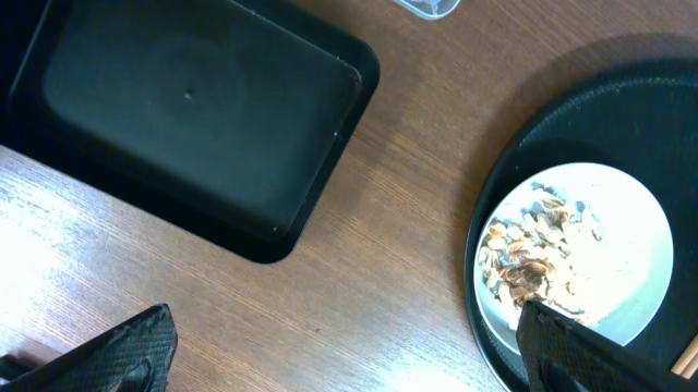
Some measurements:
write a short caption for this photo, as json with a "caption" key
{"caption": "a gripper's view of trays and a dish of flakes on a wooden table"}

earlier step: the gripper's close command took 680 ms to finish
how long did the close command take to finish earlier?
680 ms

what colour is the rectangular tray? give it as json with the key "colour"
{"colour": "black"}

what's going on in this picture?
a wooden table seen from above holds an empty black rectangular tray and a round black tray with a white dish of flaky bits on it, with dark gripper fingers poking in at the bottom.

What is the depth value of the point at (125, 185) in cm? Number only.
30.0

